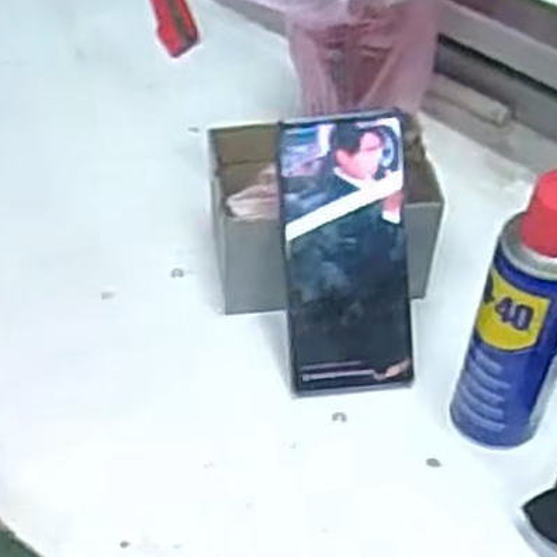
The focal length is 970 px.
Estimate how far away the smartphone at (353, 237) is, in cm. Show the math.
Opposite edges: (339, 117), (350, 390)
Actual size across the line of sight ≈ 16.6 cm
Apparent size = sqrt((350 - 339)^2 + (390 - 117)^2) = 273 px
Distance = focal length * actual size / apparent size = 970 * 16.6 / 273 = 59.0 cm
